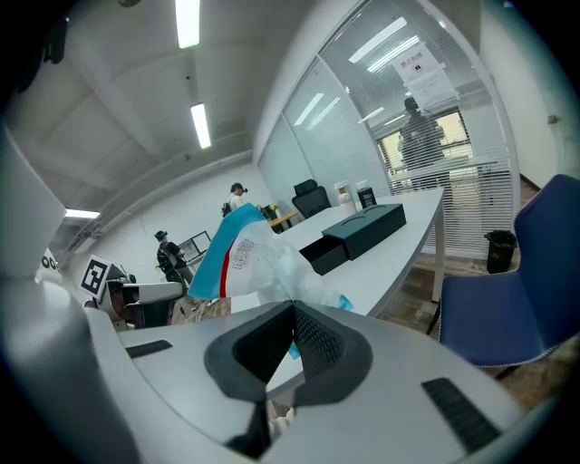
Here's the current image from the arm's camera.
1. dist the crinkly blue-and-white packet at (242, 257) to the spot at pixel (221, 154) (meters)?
3.98 meters
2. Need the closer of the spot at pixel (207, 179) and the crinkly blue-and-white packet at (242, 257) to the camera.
the crinkly blue-and-white packet at (242, 257)
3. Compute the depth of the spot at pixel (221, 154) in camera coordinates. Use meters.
3.00 meters
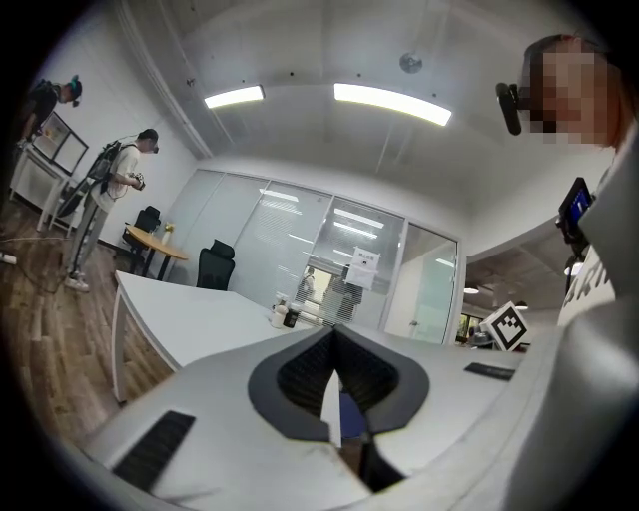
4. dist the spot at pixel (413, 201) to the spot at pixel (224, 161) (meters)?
3.67 meters
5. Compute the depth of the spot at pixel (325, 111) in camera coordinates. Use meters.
1.93 meters
